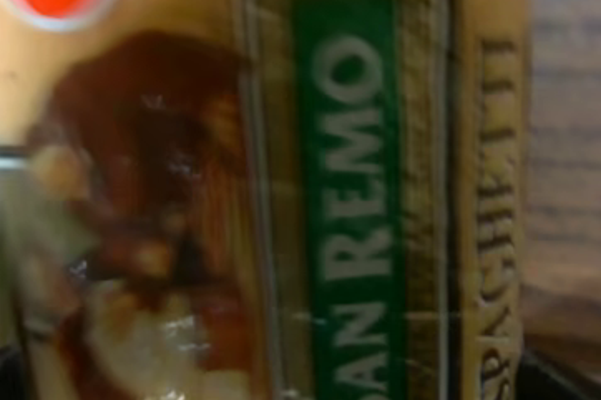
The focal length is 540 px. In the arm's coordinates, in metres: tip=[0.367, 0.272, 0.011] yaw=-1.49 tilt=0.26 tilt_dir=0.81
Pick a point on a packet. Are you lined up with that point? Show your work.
Packet: pixel (248, 37)
Spot straight below the gripper: (266, 376)
Error right in the image ≈ 0.002 m
Error up in the image ≈ 0.057 m
Image right, in the arm's axes = (cos(yaw), sin(yaw)) = (cos(-1.49), sin(-1.49)) = (0.081, -0.997)
Image up, in the arm's axes = (-sin(yaw), cos(yaw)) = (0.997, 0.081)
Move = error right × image right + error up × image up = 0.002 × (0.081, -0.997) + 0.057 × (0.997, 0.081) = (0.057, 0.003) m
Target = tip + move = (0.367, 0.272) + (0.057, 0.003) = (0.424, 0.275) m
Distance to move = √(0.057² + 0.003²) = 0.057 m
Lined up (within 0.02 m)? 0.057 ≥ 0.02, so no
